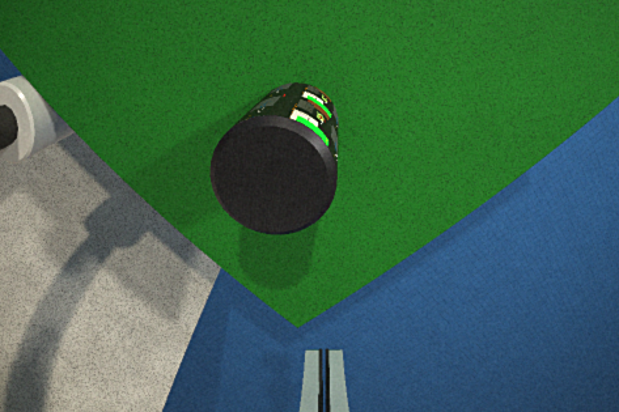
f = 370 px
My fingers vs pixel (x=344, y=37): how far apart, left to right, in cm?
That's 1.6 cm right.
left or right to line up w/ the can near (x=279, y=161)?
I'm going with left.
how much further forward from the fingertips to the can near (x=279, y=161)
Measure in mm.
The can near (x=279, y=161): 76 mm.
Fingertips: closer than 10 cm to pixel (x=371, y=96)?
No
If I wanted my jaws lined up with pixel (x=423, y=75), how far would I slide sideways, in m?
Looks like 0.078 m right.
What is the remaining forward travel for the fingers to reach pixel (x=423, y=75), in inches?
Approx. 7.7 in.
